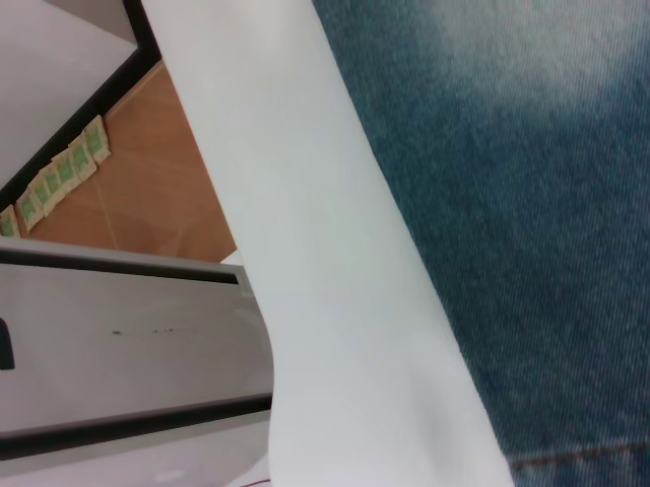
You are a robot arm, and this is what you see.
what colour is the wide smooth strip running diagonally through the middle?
white
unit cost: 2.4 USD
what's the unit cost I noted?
The unit cost is 2.4 USD.
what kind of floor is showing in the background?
reddish-brown tile
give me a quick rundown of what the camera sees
Blue denim fills the right side, with a smooth white strip running diagonally next to it. On the left there are pale grey-white panels with dark edges, and a patch of tiled floor. A row of small green and cream packets lies along the edge of the floor.
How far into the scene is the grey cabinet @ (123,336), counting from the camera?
20.1 in
